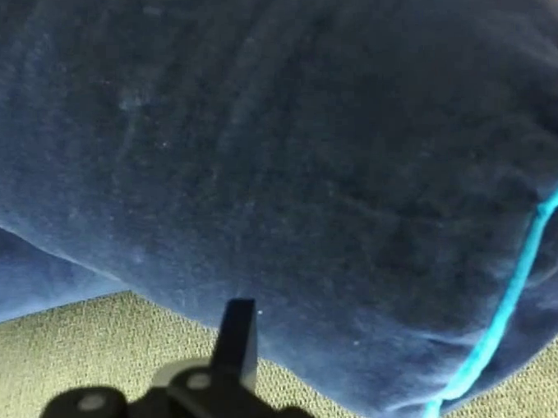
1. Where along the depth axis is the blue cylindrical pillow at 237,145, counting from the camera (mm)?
approx. 186 millimeters
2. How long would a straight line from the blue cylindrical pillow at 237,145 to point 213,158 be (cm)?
approx. 1.0 centimeters
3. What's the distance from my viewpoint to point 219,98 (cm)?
approx. 19.0 centimeters
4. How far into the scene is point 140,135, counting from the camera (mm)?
approx. 202 millimeters
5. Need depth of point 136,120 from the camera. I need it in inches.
approx. 8.0 inches
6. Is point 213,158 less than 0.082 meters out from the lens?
no
